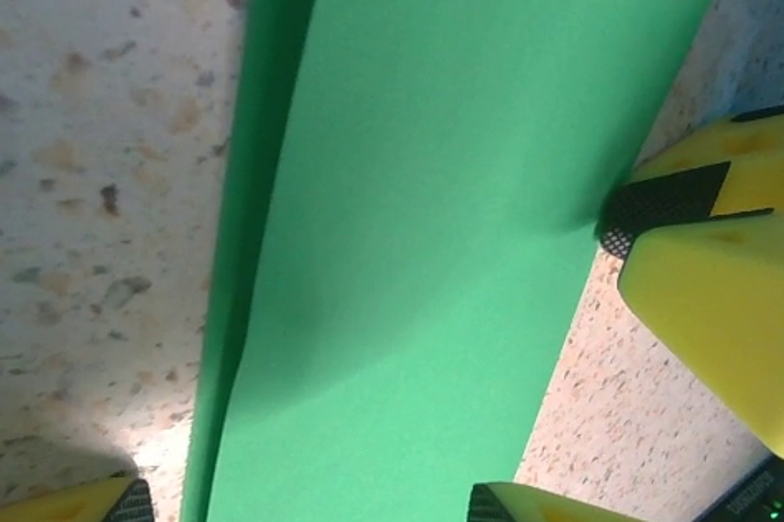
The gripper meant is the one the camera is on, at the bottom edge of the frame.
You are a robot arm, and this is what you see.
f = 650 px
State the gripper-frame displacement from the fingertips to the paper at (x=434, y=242).
A. right by 20 millimeters; down by 29 millimeters; forward by 29 millimeters
B. right by 20 millimeters; up by 29 millimeters; forward by 29 millimeters
C. left by 20 millimeters; up by 29 millimeters; forward by 29 millimeters
D. left by 20 millimeters; down by 29 millimeters; forward by 29 millimeters
B
